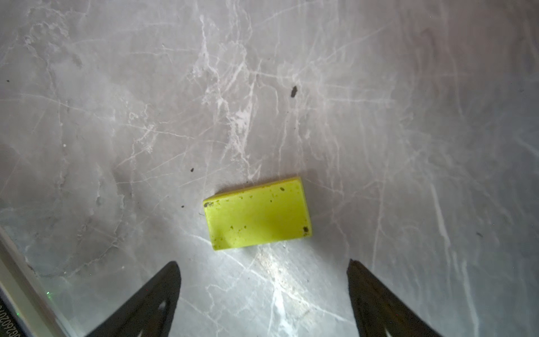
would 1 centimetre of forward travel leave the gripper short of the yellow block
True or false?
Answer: true
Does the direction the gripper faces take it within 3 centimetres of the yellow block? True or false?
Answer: true
